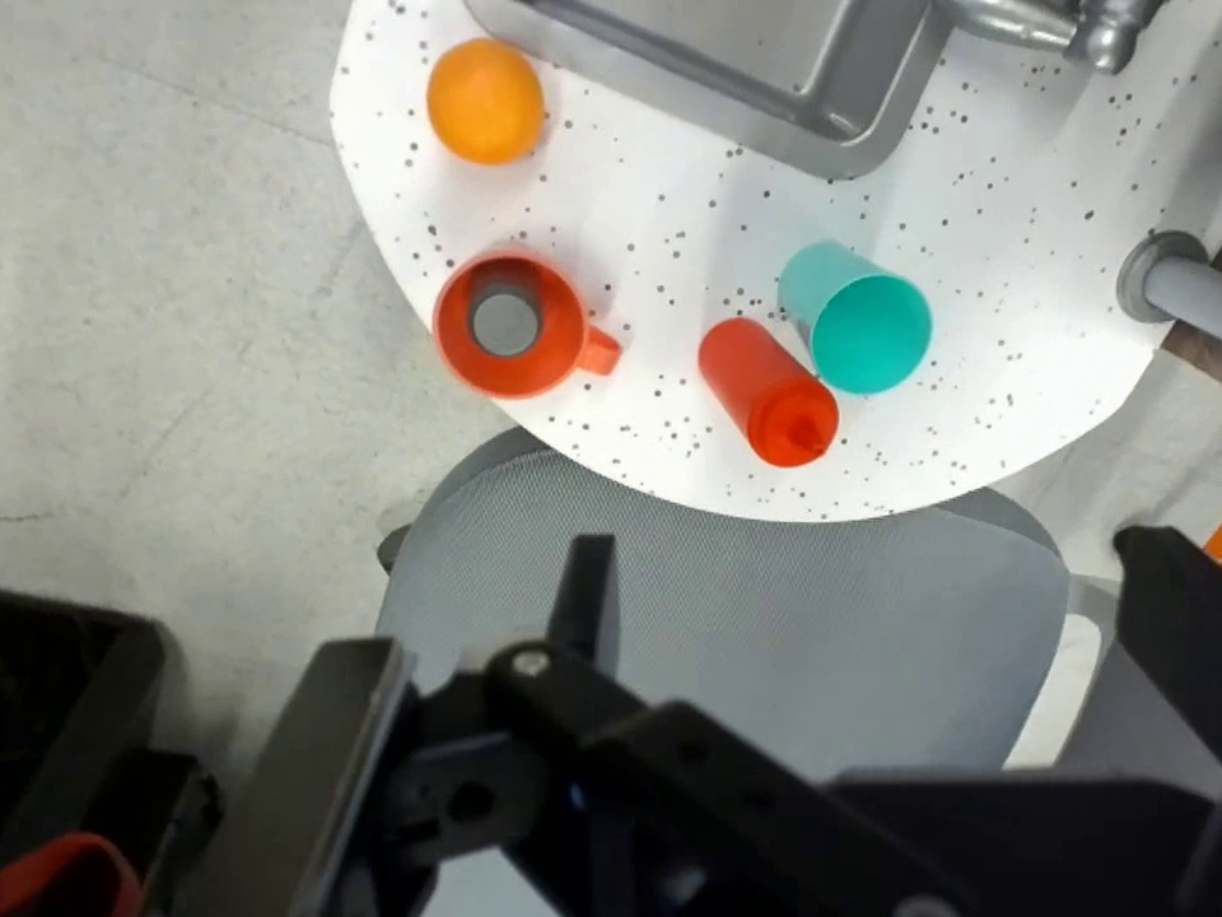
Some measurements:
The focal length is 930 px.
<question>Which horizontal direction in the frame leads the teal cup located at (861, 313) to the orange located at (488, 110)?
(A) left
(B) right</question>
<answer>A</answer>
<question>Suppose the fingers open to 90 millimeters. Is the teal cup located at (861, 313) too wide to slip between them?
(A) Yes
(B) No</question>
<answer>B</answer>
<question>Seen from the wrist camera, is moving the red cup located at (770, 392) toward the orange located at (488, 110) a move to the right or to the left?
(A) right
(B) left</question>
<answer>B</answer>
